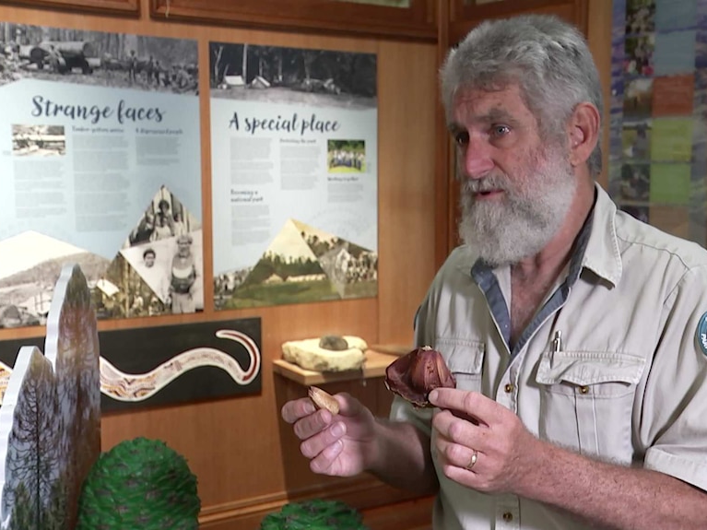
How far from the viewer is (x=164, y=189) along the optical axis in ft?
8.07

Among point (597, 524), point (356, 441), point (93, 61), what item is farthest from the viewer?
point (93, 61)

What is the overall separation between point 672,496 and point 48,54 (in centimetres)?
201

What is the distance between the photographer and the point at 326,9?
265cm

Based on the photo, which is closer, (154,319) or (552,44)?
(552,44)

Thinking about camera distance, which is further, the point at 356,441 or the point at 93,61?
the point at 93,61

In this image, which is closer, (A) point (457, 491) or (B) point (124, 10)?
(A) point (457, 491)

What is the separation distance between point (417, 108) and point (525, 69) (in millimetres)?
1659

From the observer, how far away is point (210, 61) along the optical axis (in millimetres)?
2487

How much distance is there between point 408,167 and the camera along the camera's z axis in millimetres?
2900

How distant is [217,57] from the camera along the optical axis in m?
2.50

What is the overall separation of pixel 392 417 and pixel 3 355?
4.32 feet

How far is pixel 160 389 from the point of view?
8.16 ft

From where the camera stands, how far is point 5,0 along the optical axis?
7.16 ft

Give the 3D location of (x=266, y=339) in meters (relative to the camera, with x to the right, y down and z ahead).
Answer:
(-0.30, 0.26, 2.67)

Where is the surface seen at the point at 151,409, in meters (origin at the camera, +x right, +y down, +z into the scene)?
(-0.65, 0.47, 2.50)

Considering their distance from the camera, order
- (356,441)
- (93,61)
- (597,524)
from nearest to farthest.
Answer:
(597,524)
(356,441)
(93,61)

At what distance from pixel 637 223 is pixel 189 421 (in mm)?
1735

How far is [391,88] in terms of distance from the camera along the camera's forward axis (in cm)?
282

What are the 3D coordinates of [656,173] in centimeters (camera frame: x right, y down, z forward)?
(84, -25, 212)

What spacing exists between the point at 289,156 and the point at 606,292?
63.4 inches

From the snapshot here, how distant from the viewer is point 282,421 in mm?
2727

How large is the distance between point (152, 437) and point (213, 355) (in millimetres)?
325
